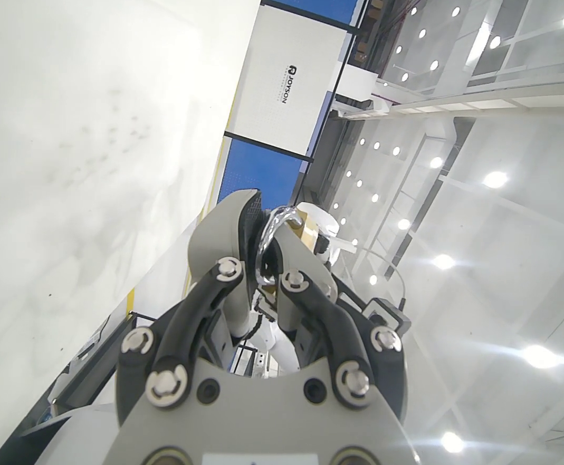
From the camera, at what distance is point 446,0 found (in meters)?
7.138

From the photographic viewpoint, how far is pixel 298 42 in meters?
2.699

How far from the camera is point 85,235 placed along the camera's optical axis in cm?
21.5

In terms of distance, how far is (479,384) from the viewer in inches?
246.59

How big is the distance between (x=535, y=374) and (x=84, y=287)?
8.309m

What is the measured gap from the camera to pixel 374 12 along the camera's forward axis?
922.9 centimetres

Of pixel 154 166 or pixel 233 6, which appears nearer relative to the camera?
pixel 154 166

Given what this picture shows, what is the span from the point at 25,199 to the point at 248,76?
10.975ft

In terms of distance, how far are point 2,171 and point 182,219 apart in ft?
1.351

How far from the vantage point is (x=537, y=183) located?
5695 mm

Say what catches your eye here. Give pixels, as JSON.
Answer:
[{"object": "silver shackle", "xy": [278, 215]}]

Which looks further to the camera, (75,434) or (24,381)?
(75,434)

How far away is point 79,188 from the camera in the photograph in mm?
184

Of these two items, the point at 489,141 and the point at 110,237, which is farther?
the point at 489,141

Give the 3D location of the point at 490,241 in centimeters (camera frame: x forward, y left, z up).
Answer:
(657.9, -542.0, -24.6)

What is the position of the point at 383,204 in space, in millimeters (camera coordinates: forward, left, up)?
(9390, -3751, 1024)

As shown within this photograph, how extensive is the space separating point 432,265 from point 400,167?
3590 millimetres

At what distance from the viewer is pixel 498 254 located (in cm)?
639.6
